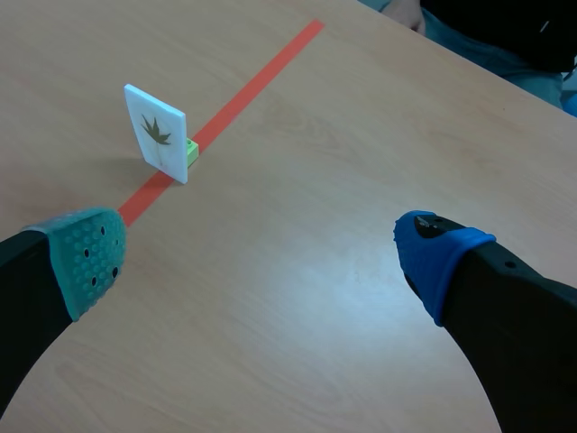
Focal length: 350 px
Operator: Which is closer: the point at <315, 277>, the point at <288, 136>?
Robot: The point at <315, 277>.
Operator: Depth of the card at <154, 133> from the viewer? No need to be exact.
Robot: 31 centimetres.
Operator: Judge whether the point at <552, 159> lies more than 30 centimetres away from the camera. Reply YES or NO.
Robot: YES.
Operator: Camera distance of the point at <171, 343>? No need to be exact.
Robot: 29 centimetres.
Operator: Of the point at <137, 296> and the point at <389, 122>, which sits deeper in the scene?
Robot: The point at <389, 122>.
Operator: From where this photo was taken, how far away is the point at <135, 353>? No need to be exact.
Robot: 28 centimetres.
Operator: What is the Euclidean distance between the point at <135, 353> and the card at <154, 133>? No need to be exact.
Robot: 18 centimetres.
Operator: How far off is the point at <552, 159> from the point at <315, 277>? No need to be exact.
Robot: 38 centimetres.
